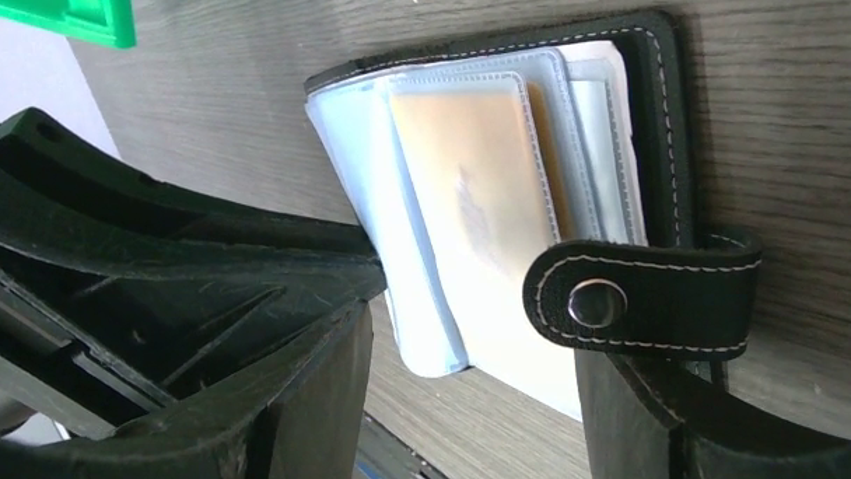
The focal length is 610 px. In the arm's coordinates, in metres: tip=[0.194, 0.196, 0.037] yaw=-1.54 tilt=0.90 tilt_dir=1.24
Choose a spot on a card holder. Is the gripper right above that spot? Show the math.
Card holder: at (652, 300)
Where the gripper would land: (514, 294)
Offset right in the picture ≈ 0.047 m
Offset up in the picture ≈ 0.035 m
Picture right, in the arm's axes = (cos(yaw), sin(yaw)) = (cos(-1.54), sin(-1.54)) = (0.031, -1.000)
Picture up, in the arm's axes = (-sin(yaw), cos(yaw)) = (1.000, 0.031)
Move = offset right × picture right + offset up × picture up = 0.047 × (0.031, -1.000) + 0.035 × (1.000, 0.031) = (0.036, -0.046) m
New position = tip + move = (0.194, 0.196) + (0.036, -0.046) = (0.230, 0.150) m
Length of the move = √(0.036² + (-0.046)²) = 0.058 m
Lined up (within 0.02 m)? 0.058 ≥ 0.02, so no
